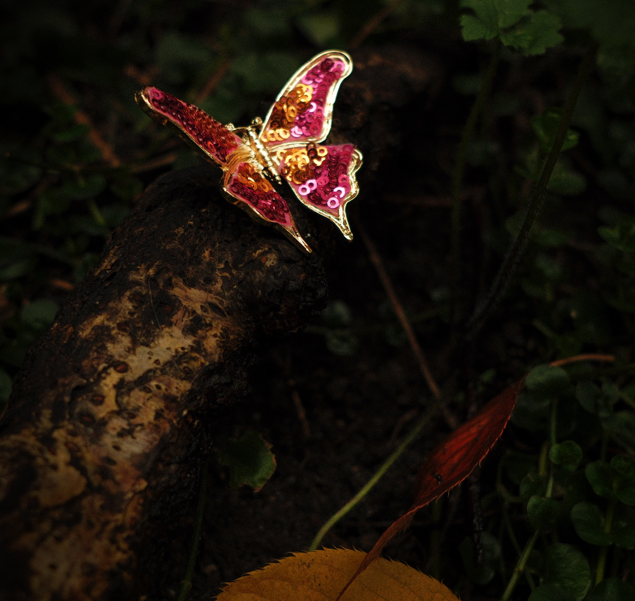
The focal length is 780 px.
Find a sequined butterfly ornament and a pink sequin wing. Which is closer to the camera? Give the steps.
Sequined butterfly ornament: pixel (276, 147), depth ≈ 21.6 cm
Pink sequin wing: pixel (190, 124), depth ≈ 19.5 cm
Compare the depths: 19.5 < 21.6
Answer: pink sequin wing
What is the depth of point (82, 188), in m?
0.26
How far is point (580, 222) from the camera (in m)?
0.28
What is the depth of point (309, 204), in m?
0.21
